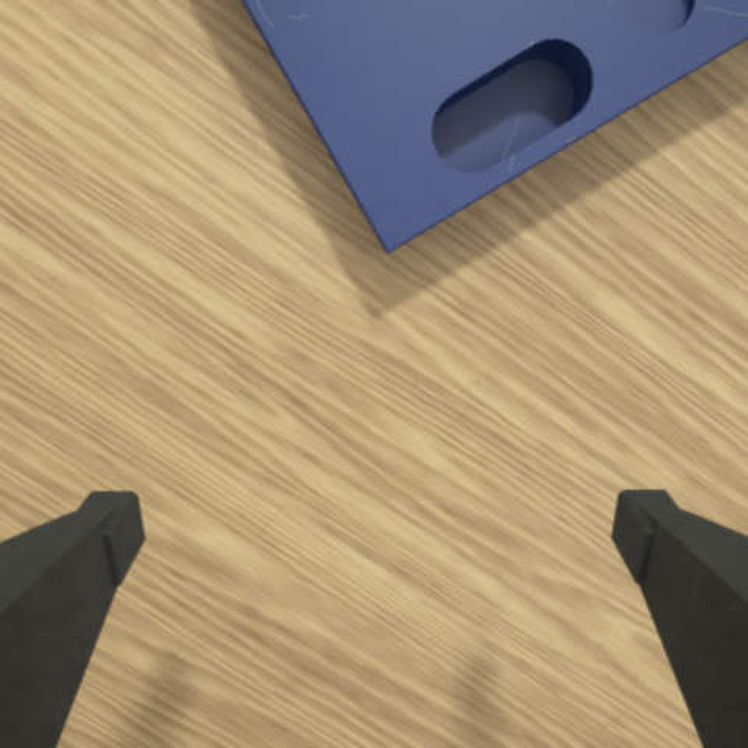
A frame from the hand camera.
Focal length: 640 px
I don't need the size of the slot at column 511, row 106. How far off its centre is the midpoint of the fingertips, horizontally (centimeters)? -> 11
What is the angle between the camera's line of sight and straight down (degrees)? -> 9
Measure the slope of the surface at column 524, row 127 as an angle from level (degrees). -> 0
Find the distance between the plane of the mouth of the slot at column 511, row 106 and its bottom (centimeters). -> 2
